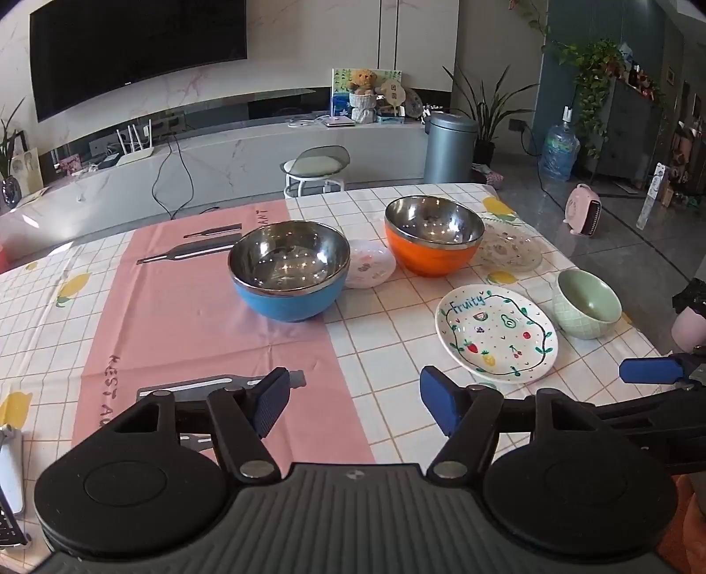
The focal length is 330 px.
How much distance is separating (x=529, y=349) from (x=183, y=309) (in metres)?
0.402

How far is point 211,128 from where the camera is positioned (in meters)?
1.426

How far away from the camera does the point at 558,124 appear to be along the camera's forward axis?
6.146 ft

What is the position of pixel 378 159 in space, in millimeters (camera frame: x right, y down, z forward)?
(132, -686, 1577)

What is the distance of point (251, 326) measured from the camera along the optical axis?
1.121ft

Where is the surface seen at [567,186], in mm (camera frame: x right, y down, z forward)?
(1510, -757, 1864)

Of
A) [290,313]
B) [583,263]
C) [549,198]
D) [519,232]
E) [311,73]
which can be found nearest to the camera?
[290,313]

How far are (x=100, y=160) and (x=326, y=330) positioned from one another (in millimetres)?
1734

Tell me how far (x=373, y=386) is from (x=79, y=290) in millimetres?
457

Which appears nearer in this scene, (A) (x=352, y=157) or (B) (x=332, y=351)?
(B) (x=332, y=351)

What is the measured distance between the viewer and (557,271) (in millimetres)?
435

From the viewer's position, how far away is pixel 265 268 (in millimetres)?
348

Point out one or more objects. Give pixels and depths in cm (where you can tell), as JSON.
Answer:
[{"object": "pink placemat", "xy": [177, 318], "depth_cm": 34.6}, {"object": "orange steel-lined bowl", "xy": [434, 234]}, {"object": "small pink-white plate", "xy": [370, 270], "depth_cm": 41.9}, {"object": "stool", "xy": [315, 170], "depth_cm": 126.1}, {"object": "green bowl", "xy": [587, 304], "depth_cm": 35.4}, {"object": "clear glass plate", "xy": [509, 247]}]

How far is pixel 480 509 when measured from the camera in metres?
0.046

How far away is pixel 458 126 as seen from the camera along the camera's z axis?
1336 millimetres

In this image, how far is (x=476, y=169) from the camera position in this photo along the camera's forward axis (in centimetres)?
162.3

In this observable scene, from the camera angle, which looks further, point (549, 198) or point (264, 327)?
point (549, 198)

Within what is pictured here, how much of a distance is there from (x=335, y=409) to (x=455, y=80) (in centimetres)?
201.0
